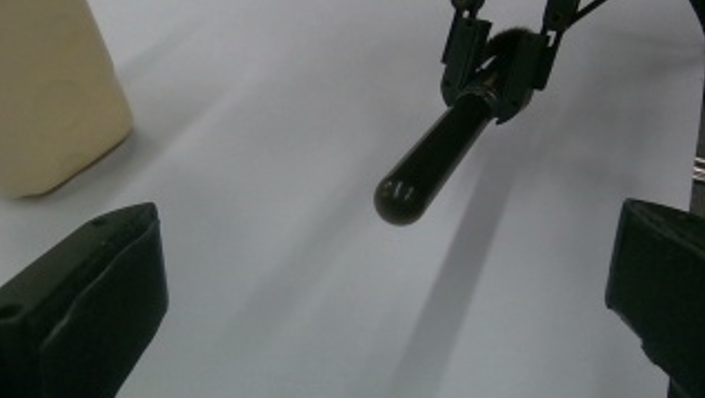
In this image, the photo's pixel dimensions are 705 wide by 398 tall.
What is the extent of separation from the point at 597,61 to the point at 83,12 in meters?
0.322

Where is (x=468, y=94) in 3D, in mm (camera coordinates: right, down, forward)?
(48, -43, 201)

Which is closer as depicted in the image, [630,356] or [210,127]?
[630,356]

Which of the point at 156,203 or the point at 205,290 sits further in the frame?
the point at 156,203

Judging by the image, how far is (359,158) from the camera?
27.3cm

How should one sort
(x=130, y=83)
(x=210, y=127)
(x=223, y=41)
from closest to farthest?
(x=210, y=127) < (x=130, y=83) < (x=223, y=41)

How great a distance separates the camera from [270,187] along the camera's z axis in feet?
0.844

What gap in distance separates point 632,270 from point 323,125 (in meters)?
0.221

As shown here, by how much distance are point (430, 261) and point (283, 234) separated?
0.236 feet

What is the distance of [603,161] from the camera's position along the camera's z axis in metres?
0.274

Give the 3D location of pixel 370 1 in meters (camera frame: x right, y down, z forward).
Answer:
(0.014, -0.164, 0.396)

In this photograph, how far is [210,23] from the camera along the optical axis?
37.1cm

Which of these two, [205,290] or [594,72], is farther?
[594,72]

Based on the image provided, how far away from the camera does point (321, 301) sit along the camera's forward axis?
213mm

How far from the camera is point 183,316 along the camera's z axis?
0.680ft

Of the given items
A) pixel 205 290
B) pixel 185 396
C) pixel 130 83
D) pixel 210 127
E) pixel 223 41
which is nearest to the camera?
pixel 185 396

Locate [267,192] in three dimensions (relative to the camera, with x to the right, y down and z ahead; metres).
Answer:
(-0.045, -0.004, 0.256)

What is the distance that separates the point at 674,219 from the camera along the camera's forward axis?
84mm

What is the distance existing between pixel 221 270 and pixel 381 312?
0.250ft

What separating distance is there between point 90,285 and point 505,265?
7.62 inches

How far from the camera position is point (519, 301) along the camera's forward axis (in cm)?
21.5

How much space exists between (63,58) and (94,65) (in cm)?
1.7

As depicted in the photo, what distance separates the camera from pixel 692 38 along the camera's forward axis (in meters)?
0.361
